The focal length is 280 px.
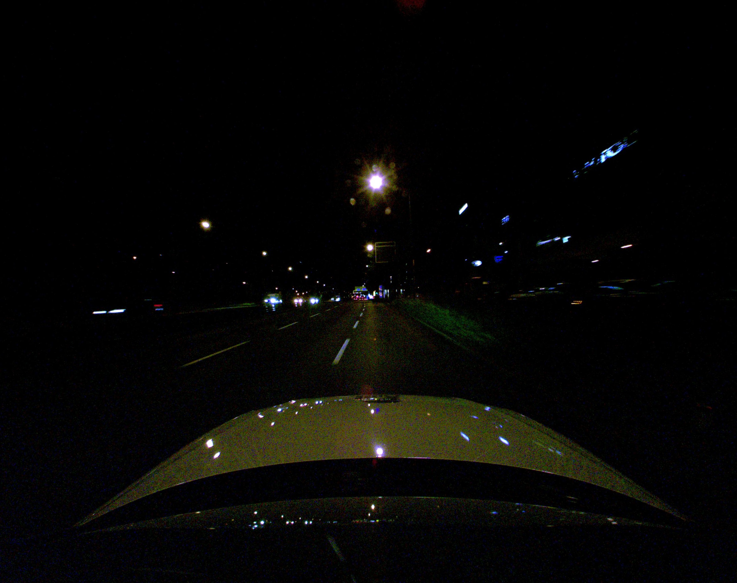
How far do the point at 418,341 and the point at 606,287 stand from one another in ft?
31.9

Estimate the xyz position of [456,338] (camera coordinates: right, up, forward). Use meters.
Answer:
(2.46, -1.42, 8.21)

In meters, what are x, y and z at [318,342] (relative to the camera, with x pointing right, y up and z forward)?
(-1.71, -1.59, 8.45)

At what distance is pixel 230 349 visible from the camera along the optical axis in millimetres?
7519

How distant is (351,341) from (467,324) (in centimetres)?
360

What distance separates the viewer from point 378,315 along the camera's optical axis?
18.5m

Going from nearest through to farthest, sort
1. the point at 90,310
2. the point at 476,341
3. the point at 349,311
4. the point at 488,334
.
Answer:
1. the point at 488,334
2. the point at 476,341
3. the point at 349,311
4. the point at 90,310

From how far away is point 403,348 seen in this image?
7.42m

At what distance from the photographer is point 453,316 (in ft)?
33.0

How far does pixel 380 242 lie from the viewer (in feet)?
108

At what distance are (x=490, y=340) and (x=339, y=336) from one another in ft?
16.6

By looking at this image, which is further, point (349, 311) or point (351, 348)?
point (349, 311)

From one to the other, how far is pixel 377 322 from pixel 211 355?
847 centimetres

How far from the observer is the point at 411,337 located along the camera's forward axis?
9242mm

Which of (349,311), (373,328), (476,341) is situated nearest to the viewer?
(476,341)

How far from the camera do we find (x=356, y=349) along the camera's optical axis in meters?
7.49

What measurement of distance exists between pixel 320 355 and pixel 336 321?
312 inches

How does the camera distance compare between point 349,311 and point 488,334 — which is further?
point 349,311

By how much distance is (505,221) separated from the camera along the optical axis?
660 cm

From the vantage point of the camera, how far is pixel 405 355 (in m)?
6.66

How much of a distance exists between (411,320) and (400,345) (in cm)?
688

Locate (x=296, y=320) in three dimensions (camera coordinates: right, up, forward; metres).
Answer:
(-4.39, -1.70, 15.78)
